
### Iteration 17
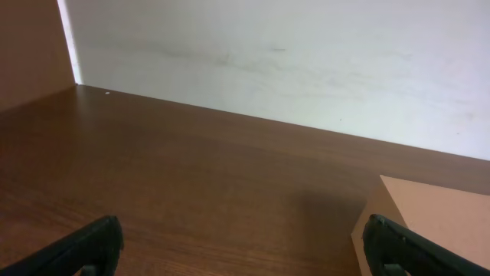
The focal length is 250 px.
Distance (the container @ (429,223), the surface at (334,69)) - 40.3 centimeters

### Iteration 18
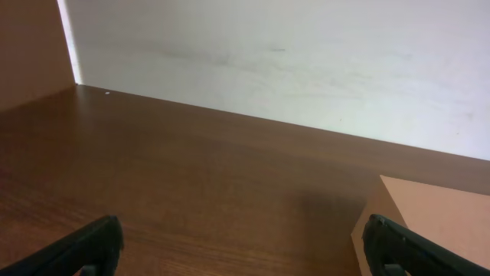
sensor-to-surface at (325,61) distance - 55.2 centimeters
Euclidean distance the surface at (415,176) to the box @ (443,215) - 27.7 centimeters

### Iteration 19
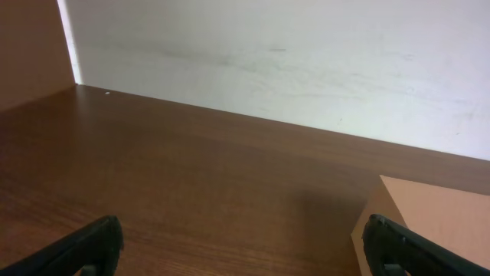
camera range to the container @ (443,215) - 24.2 centimeters
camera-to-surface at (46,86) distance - 59.2 centimeters
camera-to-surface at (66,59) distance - 63.6 centimeters
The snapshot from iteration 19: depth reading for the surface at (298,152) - 50.9 centimeters
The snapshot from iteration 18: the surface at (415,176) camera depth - 48.2 centimeters
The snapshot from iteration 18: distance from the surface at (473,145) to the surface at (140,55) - 83.1 centimeters
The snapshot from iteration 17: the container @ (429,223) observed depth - 23.0 centimeters
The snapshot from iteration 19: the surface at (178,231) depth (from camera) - 30.4 centimeters
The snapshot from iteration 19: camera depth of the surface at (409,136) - 59.5 centimeters
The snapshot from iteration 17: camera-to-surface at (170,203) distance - 34.2 centimeters
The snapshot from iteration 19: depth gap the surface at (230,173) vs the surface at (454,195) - 15.2 centimeters
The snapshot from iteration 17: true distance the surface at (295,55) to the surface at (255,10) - 12.7 centimeters
